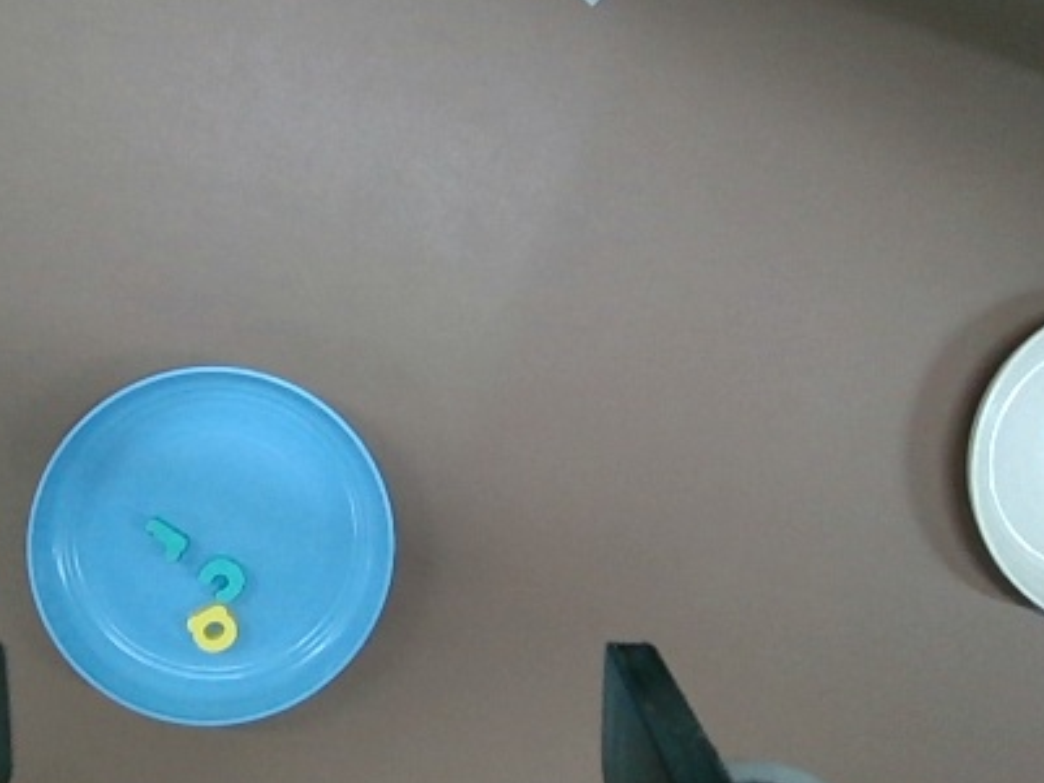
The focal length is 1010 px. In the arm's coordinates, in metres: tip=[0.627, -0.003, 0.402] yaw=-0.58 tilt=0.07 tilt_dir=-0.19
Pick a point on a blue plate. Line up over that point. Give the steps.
Blue plate: pixel (212, 521)
Spot straight below the gripper: (306, 352)
Offset right in the image ≈ -0.055 m
Offset up in the image ≈ -0.093 m
Image right, in the arm's axes = (cos(yaw), sin(yaw)) = (cos(-0.58), sin(-0.58)) = (0.836, -0.548)
Image up, in the arm's axes = (-sin(yaw), cos(yaw)) = (0.548, 0.836)
Move = offset right * image right + offset up * image up = -0.055 * (0.836, -0.548) + (-0.093) * (0.548, 0.836) = (-0.097, -0.048) m
Goal = tip + move = (0.627, -0.003) + (-0.097, -0.048) = (0.530, -0.051) m
Length of the move = sqrt((-0.097)^2 + (-0.048)^2) = 0.108 m
Lined up already (within 0.02 m)? 0.108 >= 0.02, so no
